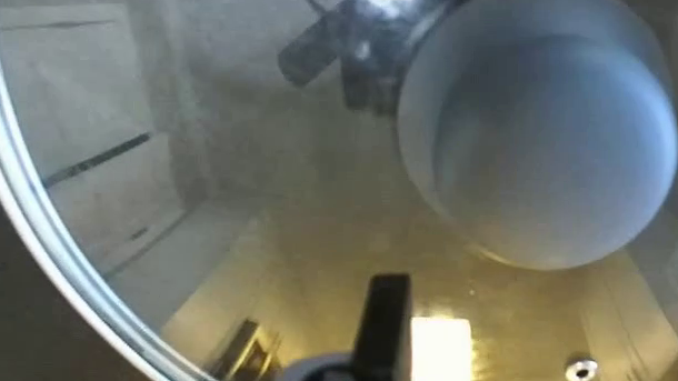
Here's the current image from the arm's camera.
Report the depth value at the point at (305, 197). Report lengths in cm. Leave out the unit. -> 23.8
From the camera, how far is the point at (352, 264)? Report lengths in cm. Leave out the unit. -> 24.5
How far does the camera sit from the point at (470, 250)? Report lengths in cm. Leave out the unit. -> 24.1
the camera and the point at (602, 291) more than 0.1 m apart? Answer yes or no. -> yes
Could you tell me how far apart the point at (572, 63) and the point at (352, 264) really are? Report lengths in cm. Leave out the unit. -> 10.4
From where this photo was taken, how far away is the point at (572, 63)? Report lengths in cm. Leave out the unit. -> 16.5
